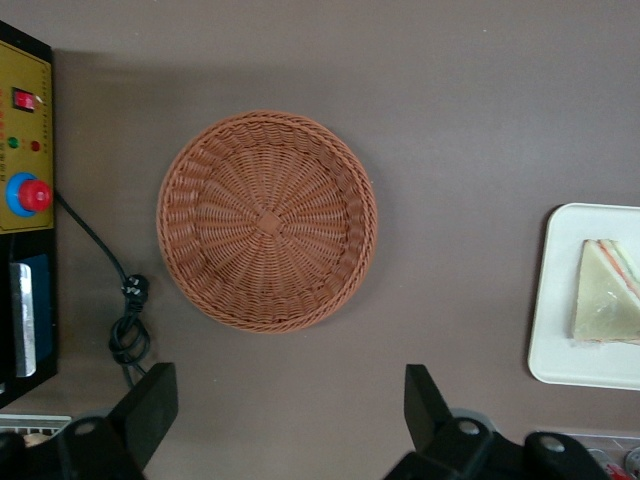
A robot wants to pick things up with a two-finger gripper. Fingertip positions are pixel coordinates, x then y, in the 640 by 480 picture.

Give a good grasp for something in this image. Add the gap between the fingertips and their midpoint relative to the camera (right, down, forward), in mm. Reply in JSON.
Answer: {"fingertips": [[107, 314], [157, 323]], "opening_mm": 79, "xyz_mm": [-290, 112, 588]}

